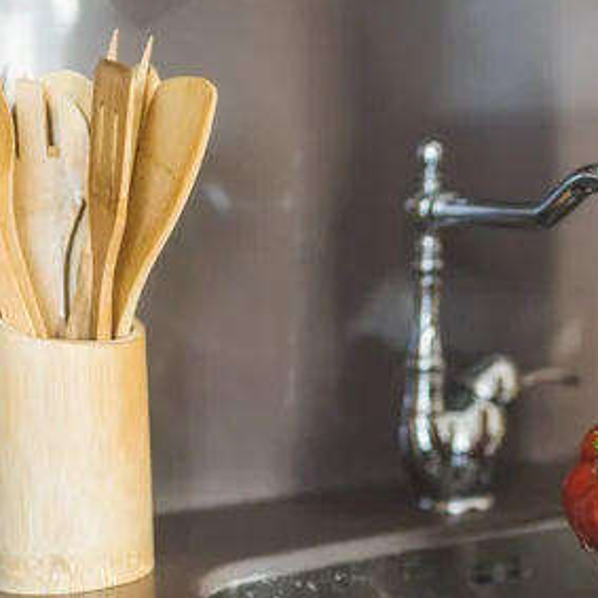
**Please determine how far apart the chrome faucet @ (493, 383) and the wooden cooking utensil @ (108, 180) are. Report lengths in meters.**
0.314 m

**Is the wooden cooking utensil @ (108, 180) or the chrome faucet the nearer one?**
the wooden cooking utensil

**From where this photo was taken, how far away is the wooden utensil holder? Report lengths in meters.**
1.004 m

